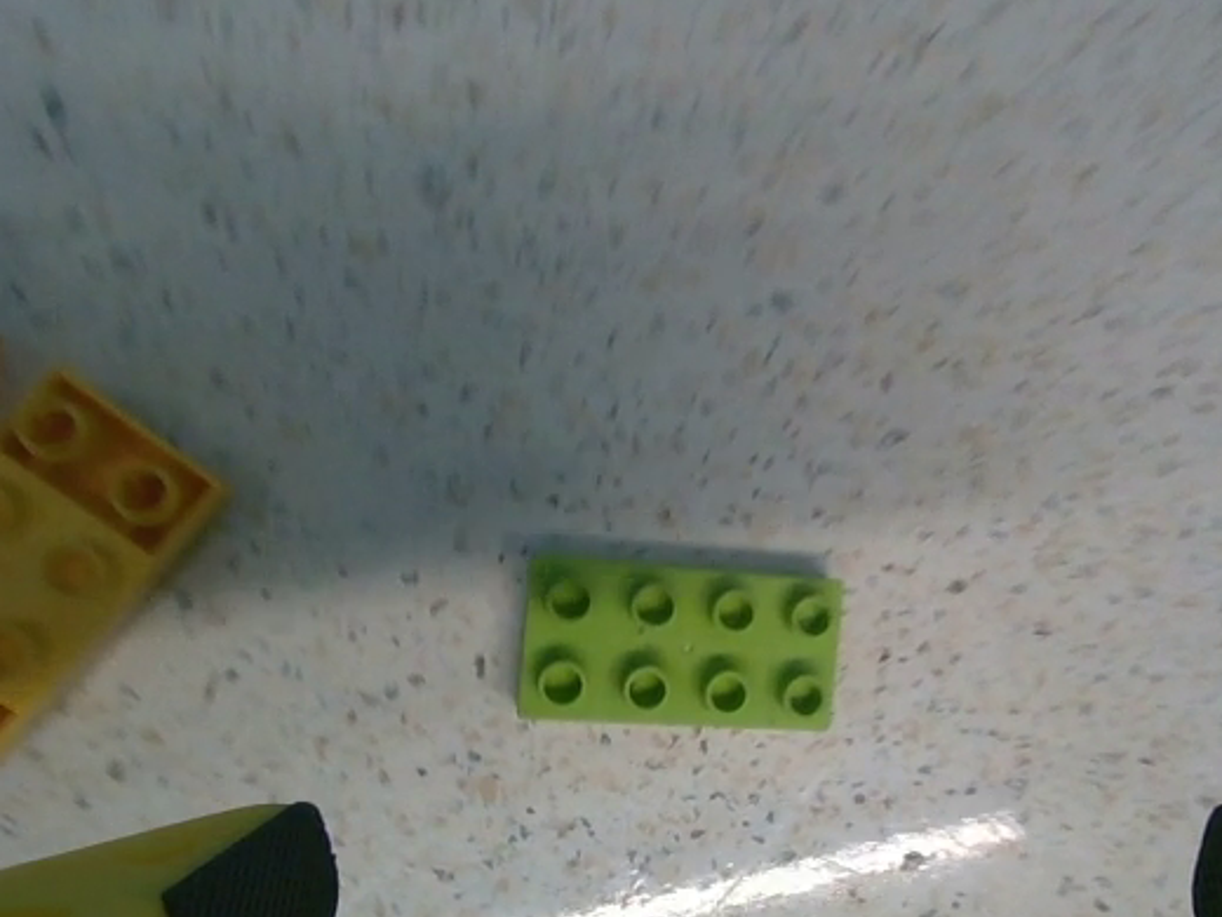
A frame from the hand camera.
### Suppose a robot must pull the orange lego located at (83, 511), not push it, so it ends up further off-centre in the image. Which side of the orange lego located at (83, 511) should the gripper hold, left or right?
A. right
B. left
B

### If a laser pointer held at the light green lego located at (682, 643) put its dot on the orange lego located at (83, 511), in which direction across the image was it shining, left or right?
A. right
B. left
B

